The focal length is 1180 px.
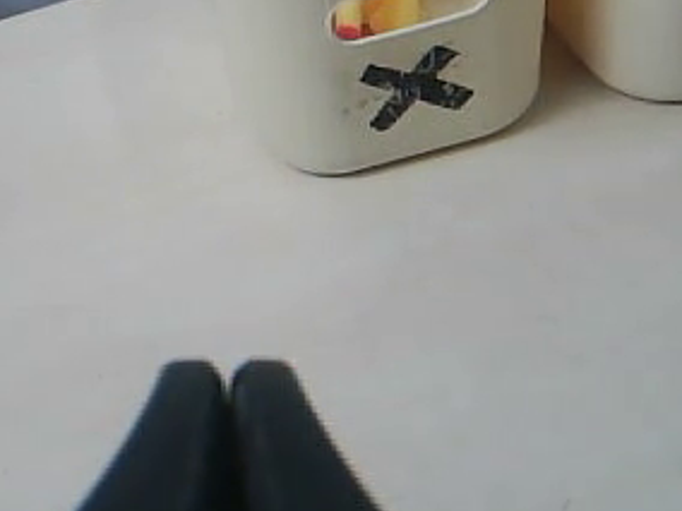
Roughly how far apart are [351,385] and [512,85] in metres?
0.187

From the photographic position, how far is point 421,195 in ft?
2.041

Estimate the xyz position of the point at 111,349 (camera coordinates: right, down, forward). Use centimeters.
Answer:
(-11.1, 4.6, 57.2)

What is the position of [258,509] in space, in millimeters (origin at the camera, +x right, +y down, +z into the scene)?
(-6, 19, 90)

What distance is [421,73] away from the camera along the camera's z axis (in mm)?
588

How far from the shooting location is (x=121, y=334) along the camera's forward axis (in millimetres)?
578

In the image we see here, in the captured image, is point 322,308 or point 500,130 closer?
point 322,308

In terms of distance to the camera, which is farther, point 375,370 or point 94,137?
point 94,137

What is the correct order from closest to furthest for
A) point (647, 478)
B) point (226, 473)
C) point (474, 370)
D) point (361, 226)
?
point (226, 473)
point (647, 478)
point (474, 370)
point (361, 226)

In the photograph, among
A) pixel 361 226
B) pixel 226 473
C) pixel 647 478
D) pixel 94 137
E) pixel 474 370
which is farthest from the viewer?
pixel 94 137

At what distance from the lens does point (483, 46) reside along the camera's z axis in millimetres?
589

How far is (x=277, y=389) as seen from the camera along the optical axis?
112mm

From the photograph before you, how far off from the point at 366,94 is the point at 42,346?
0.667ft

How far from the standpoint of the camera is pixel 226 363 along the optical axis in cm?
55.9

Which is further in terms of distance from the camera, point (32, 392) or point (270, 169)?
point (270, 169)

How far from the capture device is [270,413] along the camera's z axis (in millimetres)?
105

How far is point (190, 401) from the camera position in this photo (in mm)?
106

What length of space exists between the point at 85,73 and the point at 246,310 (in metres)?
0.235

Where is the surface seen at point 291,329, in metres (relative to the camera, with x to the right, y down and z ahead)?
(-0.024, 0.035, 0.570)

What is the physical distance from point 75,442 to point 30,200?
0.171m

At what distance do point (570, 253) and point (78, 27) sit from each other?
14.51 inches

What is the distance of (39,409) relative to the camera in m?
0.553

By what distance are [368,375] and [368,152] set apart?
0.431ft
